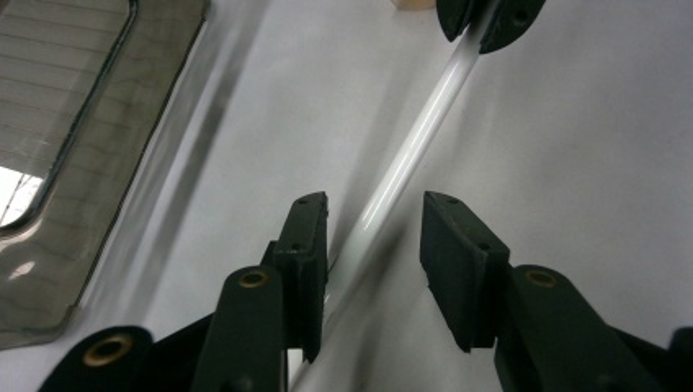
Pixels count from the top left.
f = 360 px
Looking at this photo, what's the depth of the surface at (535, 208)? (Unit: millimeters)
approx. 114 millimeters

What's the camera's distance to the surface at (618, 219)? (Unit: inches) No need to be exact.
approx. 4 inches

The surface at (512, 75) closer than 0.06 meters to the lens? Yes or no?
no

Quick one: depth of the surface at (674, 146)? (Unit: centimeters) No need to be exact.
approx. 11 centimeters

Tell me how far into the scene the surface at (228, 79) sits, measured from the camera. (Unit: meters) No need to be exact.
approx. 0.14 meters

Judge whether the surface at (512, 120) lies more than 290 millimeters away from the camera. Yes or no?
no

